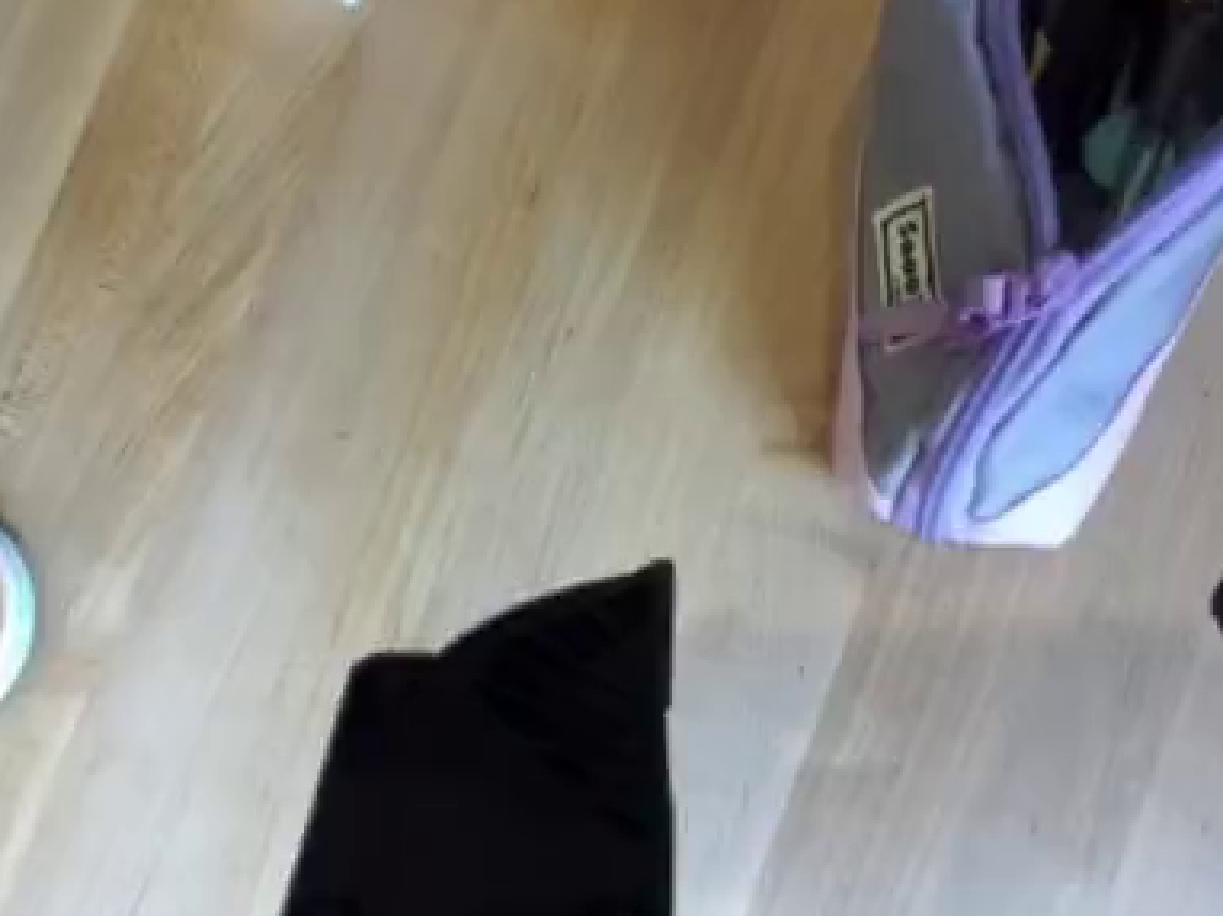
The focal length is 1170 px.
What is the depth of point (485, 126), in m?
0.392
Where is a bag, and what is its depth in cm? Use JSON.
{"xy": [1106, 91], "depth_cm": 33.4}
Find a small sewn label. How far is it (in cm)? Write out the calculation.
Pixel: (904, 219)
Opposite edges: (903, 198), (910, 303)
Size in the image = sqrt((910 - 903)^2 + (303 - 198)^2) = 105 px
Actual size: about 2.7 cm
Distance from the camera = focal length * actual size / size in the image = 1170 * 2.7 / 105 = 30.1 cm
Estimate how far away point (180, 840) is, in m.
0.377
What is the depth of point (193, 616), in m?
0.387
